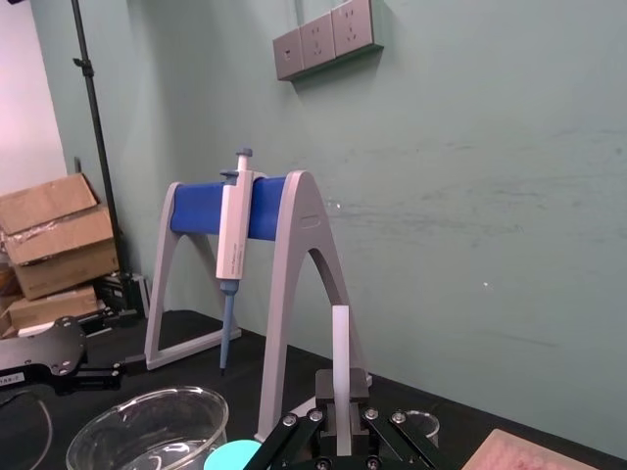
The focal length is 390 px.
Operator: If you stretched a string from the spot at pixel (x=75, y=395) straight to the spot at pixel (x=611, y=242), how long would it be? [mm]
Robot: 757 mm.
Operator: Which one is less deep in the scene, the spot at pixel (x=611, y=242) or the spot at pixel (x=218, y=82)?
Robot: The spot at pixel (x=611, y=242).
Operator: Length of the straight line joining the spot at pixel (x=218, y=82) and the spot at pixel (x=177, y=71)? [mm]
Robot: 232 mm.
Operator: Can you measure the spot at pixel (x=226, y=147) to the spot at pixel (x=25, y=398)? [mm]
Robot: 751 mm.
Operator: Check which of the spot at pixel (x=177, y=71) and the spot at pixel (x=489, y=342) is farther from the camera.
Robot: The spot at pixel (x=177, y=71).
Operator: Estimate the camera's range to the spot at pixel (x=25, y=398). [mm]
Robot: 525 mm.
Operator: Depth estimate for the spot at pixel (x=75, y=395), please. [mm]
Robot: 520 mm.
